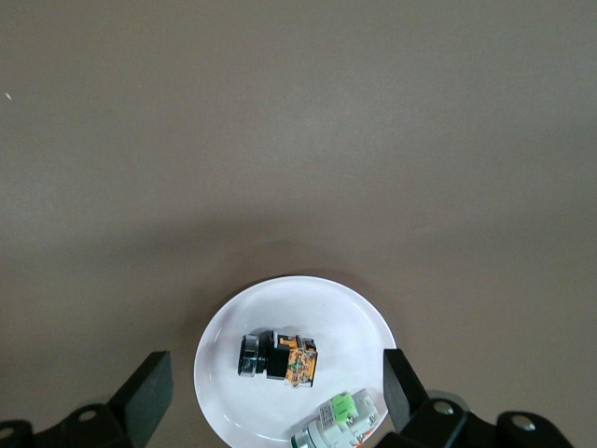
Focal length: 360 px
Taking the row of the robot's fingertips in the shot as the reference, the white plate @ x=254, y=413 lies below it.
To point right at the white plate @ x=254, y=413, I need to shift 3.2 centimeters left and 13.9 centimeters down.
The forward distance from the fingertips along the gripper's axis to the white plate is 16.3 centimeters.
